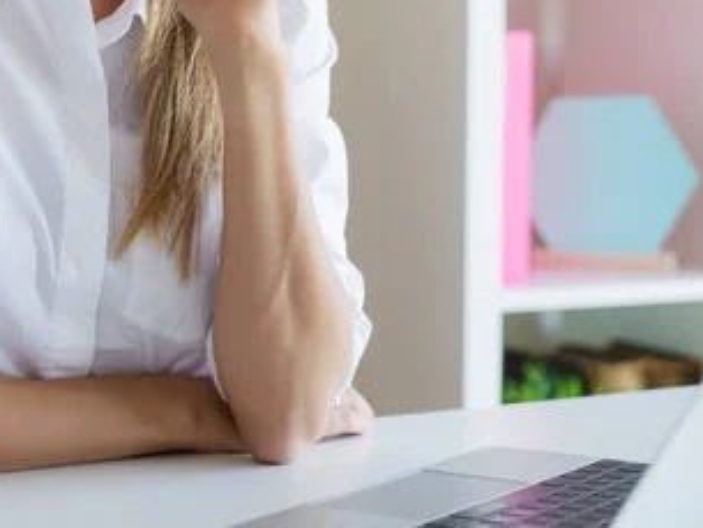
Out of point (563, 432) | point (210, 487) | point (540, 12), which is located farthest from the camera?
point (540, 12)

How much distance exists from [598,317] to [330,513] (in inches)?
66.9

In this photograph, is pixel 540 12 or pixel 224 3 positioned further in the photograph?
pixel 540 12

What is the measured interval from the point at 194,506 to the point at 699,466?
320 millimetres

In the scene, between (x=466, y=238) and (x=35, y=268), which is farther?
(x=466, y=238)

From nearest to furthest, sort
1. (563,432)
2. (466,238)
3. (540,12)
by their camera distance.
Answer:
(563,432), (466,238), (540,12)

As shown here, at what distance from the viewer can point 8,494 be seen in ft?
3.28

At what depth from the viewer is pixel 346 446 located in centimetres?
120

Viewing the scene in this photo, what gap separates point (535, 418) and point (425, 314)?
942 millimetres

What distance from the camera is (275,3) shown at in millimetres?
1435

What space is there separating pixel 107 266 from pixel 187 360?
111mm

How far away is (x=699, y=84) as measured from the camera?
249cm

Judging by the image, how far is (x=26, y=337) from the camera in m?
1.36

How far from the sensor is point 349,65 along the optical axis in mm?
2360

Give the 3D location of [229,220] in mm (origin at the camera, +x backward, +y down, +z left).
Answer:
(-1345, -35, 99)

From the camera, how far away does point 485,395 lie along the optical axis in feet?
7.11

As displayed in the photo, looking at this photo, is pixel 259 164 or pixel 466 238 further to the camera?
pixel 466 238

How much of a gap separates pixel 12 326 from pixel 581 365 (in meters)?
1.31

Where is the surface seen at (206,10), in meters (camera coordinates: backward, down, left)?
(-1.39, -0.21, 0.12)

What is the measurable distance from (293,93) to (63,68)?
0.21 meters

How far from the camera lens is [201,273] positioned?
1.41m

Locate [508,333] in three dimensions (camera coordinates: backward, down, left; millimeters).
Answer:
(-2571, 105, -238)

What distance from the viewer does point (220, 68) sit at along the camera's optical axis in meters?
1.37
